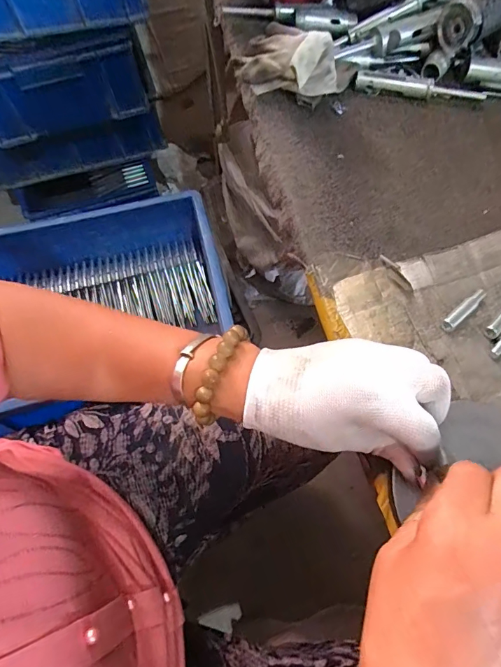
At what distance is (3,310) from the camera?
305 mm

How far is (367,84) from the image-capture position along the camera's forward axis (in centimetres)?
43.5

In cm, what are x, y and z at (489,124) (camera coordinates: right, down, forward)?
(25.5, -21.8, 43.1)

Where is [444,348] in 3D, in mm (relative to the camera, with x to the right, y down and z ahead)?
(160, 14, 322)

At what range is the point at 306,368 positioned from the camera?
26.7cm

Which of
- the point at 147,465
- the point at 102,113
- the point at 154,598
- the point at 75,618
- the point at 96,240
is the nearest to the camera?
the point at 75,618

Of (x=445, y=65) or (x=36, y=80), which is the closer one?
(x=445, y=65)

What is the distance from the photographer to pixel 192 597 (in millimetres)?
754

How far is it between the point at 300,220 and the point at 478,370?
19.7cm

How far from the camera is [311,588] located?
71.9 centimetres

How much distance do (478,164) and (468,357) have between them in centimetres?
21.7

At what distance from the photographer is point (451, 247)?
364 mm

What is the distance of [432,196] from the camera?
390 millimetres

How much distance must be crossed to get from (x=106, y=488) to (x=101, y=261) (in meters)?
0.394

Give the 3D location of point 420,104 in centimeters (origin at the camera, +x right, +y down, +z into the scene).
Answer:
(18.5, -24.1, 44.1)

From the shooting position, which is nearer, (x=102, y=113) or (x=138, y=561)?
(x=138, y=561)

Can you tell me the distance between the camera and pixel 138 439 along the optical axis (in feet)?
1.371

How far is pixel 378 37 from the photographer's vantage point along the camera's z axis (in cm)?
42.2

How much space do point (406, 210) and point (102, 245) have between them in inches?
18.60

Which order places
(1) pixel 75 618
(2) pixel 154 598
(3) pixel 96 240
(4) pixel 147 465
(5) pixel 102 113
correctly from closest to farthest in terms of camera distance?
(1) pixel 75 618
(2) pixel 154 598
(4) pixel 147 465
(3) pixel 96 240
(5) pixel 102 113

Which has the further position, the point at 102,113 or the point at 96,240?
the point at 102,113

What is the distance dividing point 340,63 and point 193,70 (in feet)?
3.163

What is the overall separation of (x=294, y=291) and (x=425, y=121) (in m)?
0.565
